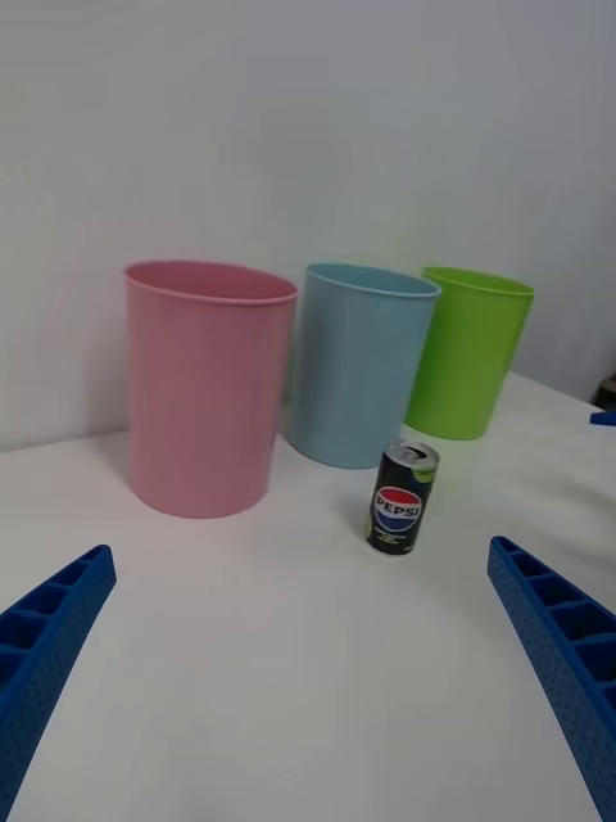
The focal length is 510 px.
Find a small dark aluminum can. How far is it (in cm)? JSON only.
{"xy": [402, 497], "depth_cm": 44.7}
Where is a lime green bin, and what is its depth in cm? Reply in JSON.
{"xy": [463, 349], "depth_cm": 66.0}
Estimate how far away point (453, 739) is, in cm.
32.6
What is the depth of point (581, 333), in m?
1.199
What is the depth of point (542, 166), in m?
0.854
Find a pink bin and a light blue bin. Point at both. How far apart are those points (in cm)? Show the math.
Pink bin: at (205, 385), depth ≈ 41.4 cm
Light blue bin: at (356, 362), depth ≈ 53.9 cm
Offset in the image plane ≈ 13.9 cm
Depth offset = 53.9 - 41.4 = 12.5 cm
Straight-line distance = √(offset in the image plane² + depth offset²) = √(13.9² + 12.5²) = 18.7 cm
